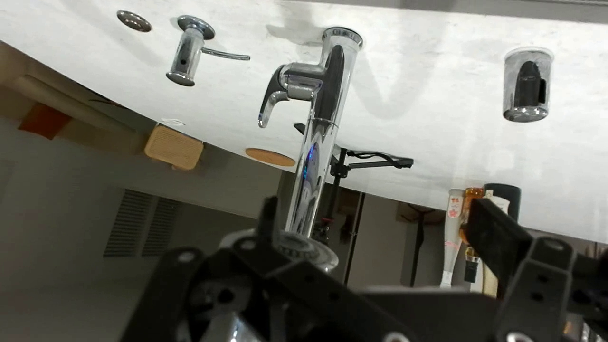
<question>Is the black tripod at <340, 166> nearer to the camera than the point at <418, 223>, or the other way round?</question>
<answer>The black tripod at <340, 166> sits closer.</answer>
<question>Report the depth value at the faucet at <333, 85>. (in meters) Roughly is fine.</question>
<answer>Approximately 0.40m.</answer>
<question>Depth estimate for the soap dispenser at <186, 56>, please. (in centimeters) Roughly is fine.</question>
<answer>It's about 46cm away.</answer>
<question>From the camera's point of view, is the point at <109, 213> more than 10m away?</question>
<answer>Nope</answer>
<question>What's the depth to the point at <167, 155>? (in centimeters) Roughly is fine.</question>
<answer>About 300cm.</answer>
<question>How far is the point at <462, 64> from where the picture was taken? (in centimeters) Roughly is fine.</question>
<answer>The depth is 43cm.</answer>
